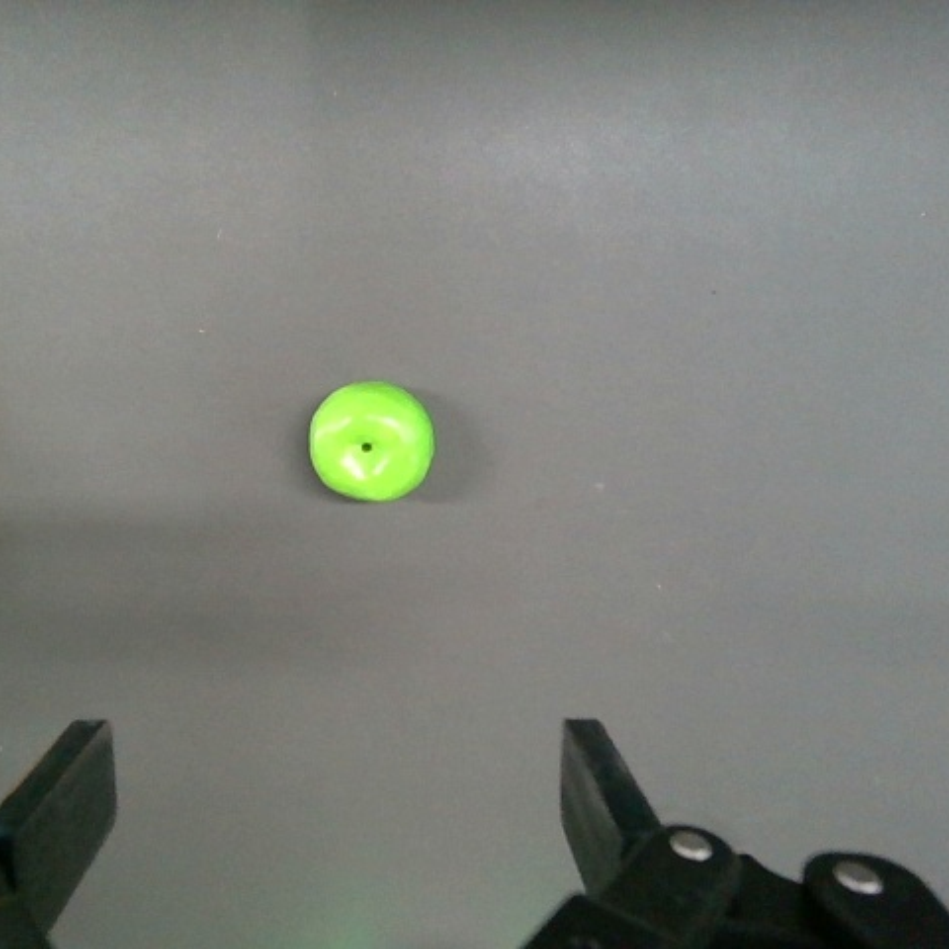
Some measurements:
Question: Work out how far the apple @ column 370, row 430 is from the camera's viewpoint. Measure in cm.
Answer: Roughly 46.3 centimeters from the viewpoint.

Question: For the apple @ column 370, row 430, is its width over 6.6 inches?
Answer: Nope.

